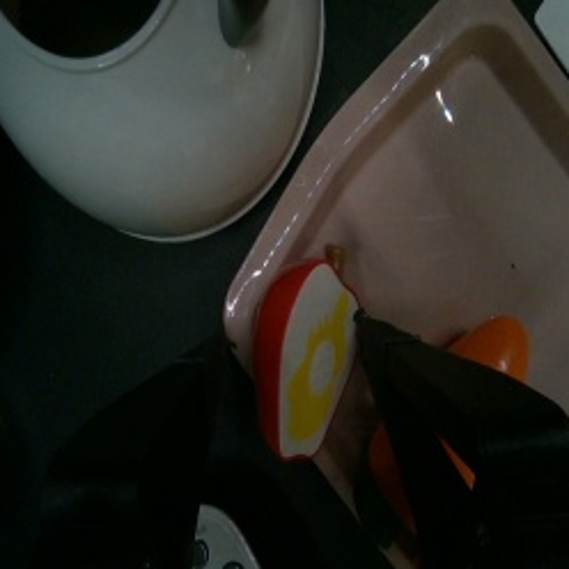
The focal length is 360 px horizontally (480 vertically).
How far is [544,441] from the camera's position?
0.07 meters

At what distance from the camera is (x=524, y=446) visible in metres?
0.07

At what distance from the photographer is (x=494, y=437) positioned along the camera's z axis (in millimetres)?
72

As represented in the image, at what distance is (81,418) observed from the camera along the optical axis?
6.69 inches

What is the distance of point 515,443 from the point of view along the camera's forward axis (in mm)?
72
